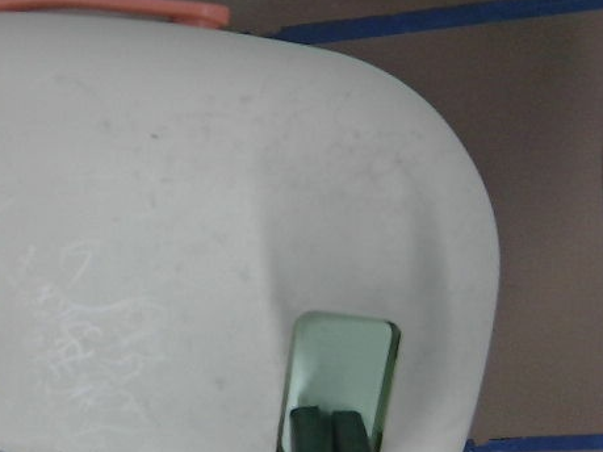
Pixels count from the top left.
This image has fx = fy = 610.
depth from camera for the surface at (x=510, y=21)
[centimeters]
29.4

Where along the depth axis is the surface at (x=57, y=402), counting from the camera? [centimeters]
15.4

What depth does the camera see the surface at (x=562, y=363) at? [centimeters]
33.6

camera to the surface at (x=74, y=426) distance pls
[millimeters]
156

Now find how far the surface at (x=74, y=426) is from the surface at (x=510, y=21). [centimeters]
25.9

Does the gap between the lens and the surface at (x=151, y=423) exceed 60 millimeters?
Yes.

